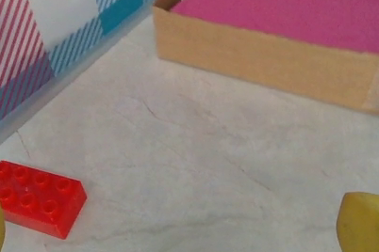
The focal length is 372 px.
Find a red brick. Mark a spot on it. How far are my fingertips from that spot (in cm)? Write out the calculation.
Where the fingertips would meet: at (169, 215), depth ≈ 9.3 cm
Red brick: at (32, 197), depth ≈ 22.6 cm
Ahead = object depth − fingertip depth = 22.6 − 9.3 = 13.3 cm
Right of the fingertips ≈ -8.3 cm
Down from the fingertips ≈ 4.0 cm
Total distance = √(ahead² + right² + down²) = √(13.3² + (-8.3)² + 4.0²) = 16.2 cm
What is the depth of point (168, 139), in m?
0.282
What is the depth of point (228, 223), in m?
0.229
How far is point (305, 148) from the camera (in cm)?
26.7
